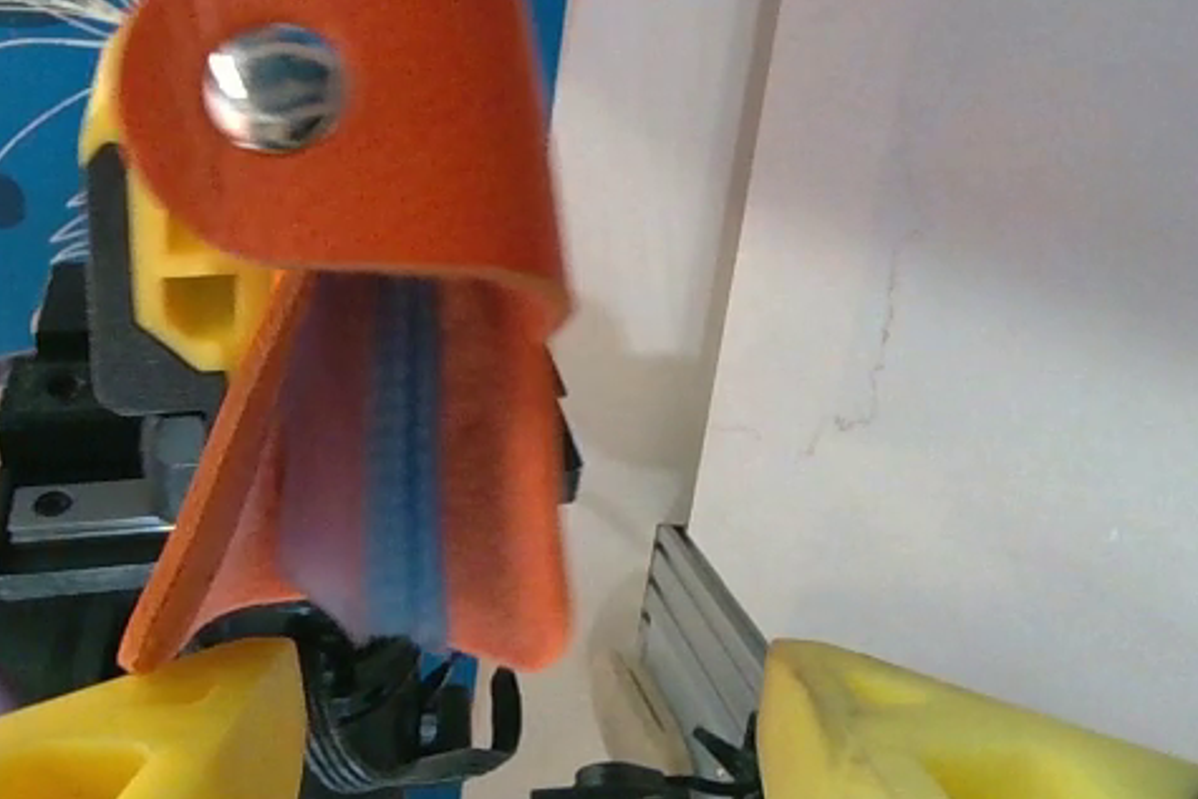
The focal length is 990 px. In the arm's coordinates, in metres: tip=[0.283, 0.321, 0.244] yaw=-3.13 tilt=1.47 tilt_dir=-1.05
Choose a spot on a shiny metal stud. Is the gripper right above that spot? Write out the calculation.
Shiny metal stud: at (273, 84)
Where the gripper would land: (531, 684)
Offset right in the image ≈ 0.041 m (as if seen from straight overhead; perspective puts the point's pixel left of the landing spot)
Offset up in the image ≈ 0.031 m
Image right, in the arm's axes = (cos(yaw), sin(yaw)) = (cos(-3.13), sin(-3.13)) = (-1.000, -0.012)
Image up, in the arm's axes = (-sin(yaw), cos(yaw)) = (0.012, -1.000)
Move = offset right × image right + offset up × image up = 0.041 × (-1.000, -0.012) + 0.031 × (0.012, -1.000) = (-0.041, -0.031) m
New position = tip + move = (0.283, 0.321) + (-0.041, -0.031) = (0.242, 0.290) m
Distance to move = √((-0.041)² + (-0.031)²) = 0.051 m
Lined up (within 0.02 m)? 0.051 ≥ 0.02, so no
